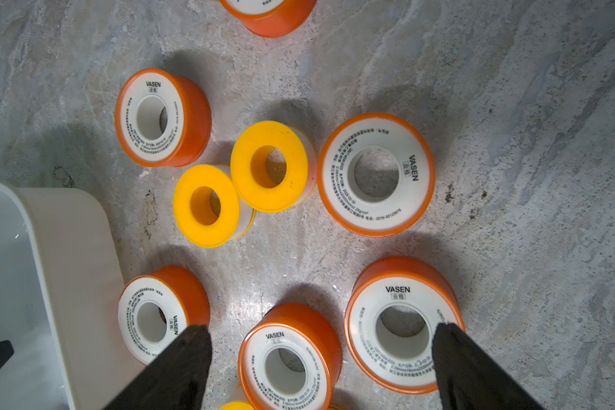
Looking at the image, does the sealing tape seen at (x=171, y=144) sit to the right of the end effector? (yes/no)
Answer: No
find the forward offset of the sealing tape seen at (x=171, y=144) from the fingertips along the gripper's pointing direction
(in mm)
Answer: 134 mm
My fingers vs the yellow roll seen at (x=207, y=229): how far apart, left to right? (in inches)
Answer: Left by 3 in
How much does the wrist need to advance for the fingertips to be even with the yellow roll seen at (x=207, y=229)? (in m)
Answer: 0.11 m
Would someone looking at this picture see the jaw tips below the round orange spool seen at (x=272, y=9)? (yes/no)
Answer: Yes
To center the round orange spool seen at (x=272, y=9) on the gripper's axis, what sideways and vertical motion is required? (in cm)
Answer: Left by 3 cm; up by 10 cm
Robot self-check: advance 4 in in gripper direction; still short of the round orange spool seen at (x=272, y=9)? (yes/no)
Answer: Yes
